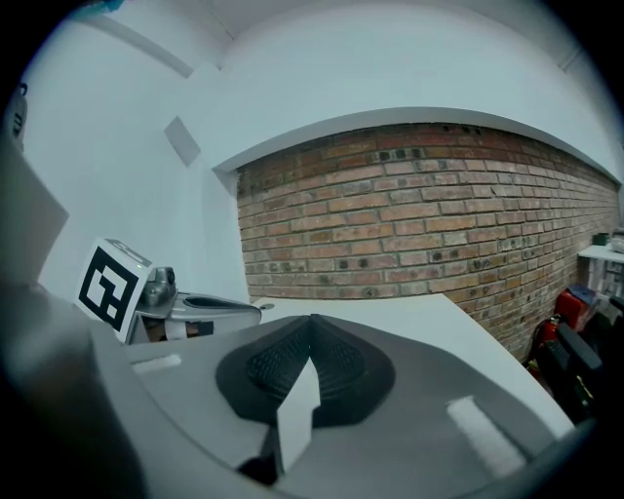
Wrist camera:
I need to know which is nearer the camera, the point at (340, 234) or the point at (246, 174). point at (340, 234)
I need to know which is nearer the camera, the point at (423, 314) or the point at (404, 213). point at (423, 314)
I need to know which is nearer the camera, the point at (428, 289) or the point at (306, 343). point at (306, 343)
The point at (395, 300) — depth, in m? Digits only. 0.507
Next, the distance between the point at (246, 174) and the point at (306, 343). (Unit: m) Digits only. 0.833
